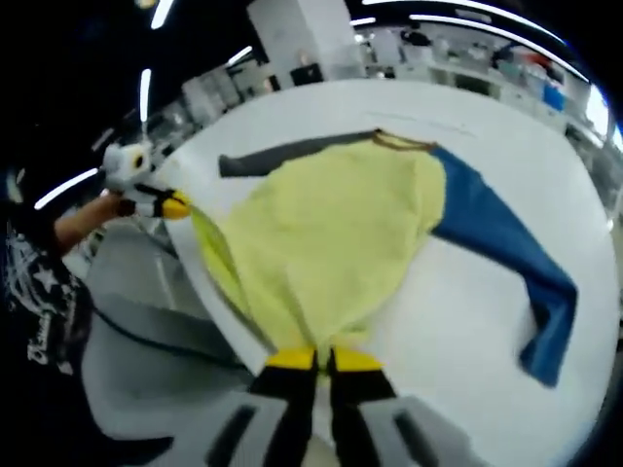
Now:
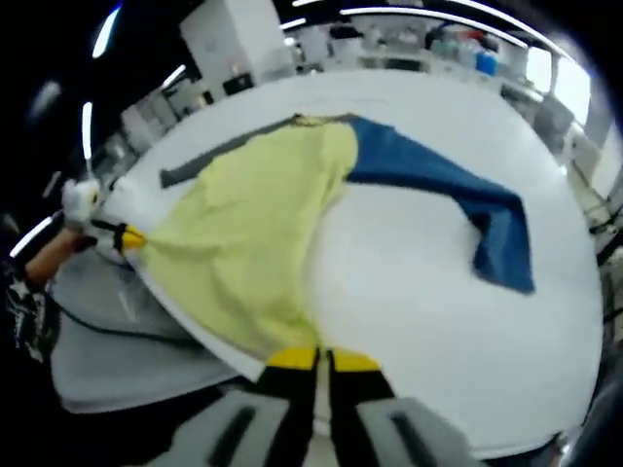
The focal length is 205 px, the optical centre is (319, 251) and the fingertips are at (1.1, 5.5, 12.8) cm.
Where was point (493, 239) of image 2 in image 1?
[543, 335]
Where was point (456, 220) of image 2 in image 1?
[518, 304]
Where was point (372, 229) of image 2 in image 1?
[446, 299]
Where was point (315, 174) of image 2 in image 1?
[403, 214]
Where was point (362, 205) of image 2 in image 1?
[439, 266]
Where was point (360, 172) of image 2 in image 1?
[446, 227]
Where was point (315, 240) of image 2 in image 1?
[393, 296]
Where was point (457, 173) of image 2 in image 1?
[532, 248]
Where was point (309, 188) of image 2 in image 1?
[394, 228]
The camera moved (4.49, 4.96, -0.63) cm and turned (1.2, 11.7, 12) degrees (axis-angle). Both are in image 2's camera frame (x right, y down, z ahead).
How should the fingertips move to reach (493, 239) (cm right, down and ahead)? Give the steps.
Match in image 1: (543, 335)
Lens distortion: too large to triangulate
Estimated depth ≈ 14.1 cm
Right of the camera ≈ 16.3 cm
Down from the camera ≈ -1.1 cm
Offset = (right, down, depth) - fingertips = (16.3, -1.1, 14.1) - (1.1, 5.5, 12.8) = (15.2, -6.6, 1.3) cm
Would closing now pinch that exact spot? no
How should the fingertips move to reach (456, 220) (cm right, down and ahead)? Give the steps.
Match in image 1: (518, 304)
Lens distortion: too large to triangulate
Estimated depth ≈ 17.8 cm
Right of the camera ≈ 14.2 cm
Down from the camera ≈ -3.3 cm
Offset = (right, down, depth) - fingertips = (14.2, -3.3, 17.8) - (1.1, 5.5, 12.8) = (13.1, -8.8, 5.0) cm
Would closing now pinch that exact spot? no
